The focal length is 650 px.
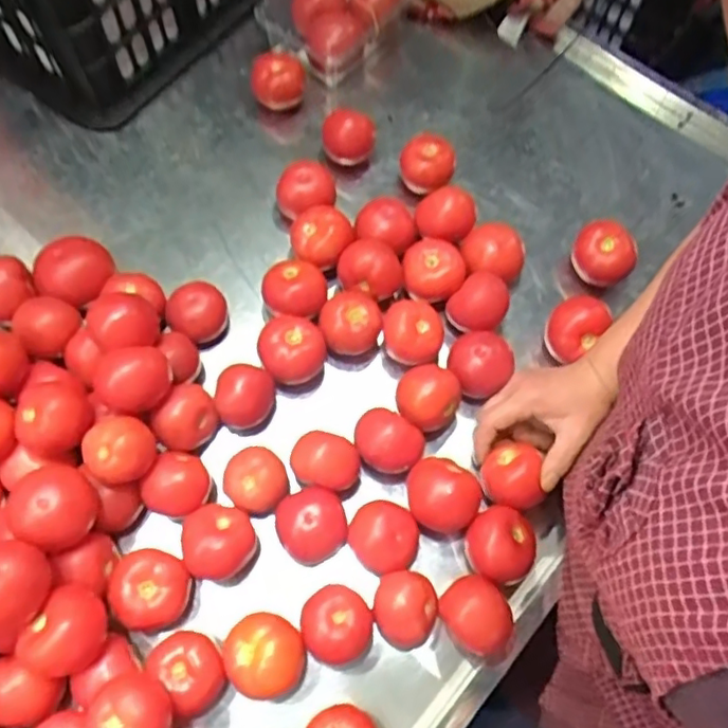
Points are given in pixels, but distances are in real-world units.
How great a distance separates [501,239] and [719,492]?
1.578 ft

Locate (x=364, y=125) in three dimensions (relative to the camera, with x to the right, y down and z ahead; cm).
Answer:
(0.1, -26.6, 72.6)

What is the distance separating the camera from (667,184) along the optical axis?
75.9 centimetres

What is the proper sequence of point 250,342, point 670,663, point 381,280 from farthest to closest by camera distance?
point 250,342 > point 381,280 > point 670,663

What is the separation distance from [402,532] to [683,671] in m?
0.323

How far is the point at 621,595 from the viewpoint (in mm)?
292

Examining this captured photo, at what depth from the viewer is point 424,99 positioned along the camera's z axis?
0.794m

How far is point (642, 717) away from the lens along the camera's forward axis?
0.502m

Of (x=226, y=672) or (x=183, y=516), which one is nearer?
(x=226, y=672)

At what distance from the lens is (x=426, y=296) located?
2.160ft

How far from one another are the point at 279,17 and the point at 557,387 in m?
0.528

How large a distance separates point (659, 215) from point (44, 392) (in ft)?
2.178

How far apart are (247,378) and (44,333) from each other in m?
0.195

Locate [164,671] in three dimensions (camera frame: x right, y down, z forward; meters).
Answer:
(-0.158, 0.243, 0.515)

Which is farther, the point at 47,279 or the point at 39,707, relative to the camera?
the point at 47,279

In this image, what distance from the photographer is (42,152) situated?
70.5 cm

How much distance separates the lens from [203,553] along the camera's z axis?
0.544 meters

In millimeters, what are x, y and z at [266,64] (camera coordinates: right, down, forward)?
(-113, -345, 749)

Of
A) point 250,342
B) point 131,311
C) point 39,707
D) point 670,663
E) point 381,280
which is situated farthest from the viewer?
point 250,342

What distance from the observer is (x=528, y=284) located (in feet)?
2.303

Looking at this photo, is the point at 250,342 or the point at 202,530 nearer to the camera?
the point at 202,530

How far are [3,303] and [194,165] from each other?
10.16 inches

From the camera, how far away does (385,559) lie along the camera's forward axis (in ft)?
1.822
